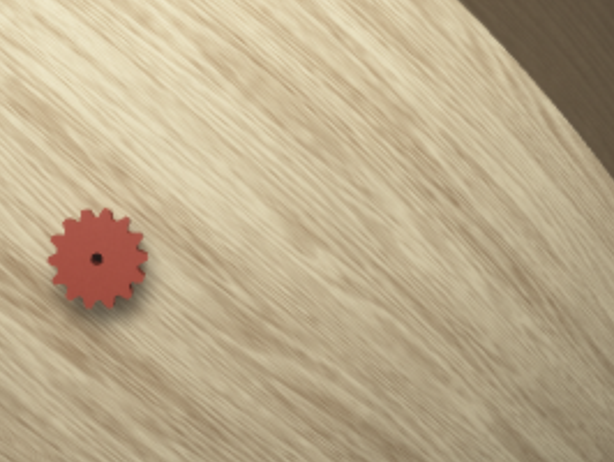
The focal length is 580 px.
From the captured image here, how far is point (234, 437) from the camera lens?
0.315 m

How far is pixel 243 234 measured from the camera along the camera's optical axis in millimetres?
310

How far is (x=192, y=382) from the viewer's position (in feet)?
1.008

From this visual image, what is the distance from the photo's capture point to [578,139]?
365mm

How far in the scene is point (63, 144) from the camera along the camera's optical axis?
0.283m

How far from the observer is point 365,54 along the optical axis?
32.3cm

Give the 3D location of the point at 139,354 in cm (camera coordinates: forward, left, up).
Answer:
(29.9, 8.9, -6.8)

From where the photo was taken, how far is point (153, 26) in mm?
292

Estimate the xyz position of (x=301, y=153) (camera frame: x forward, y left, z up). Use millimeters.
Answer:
(316, 3, 42)

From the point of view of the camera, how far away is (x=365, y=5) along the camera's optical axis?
32.2 centimetres

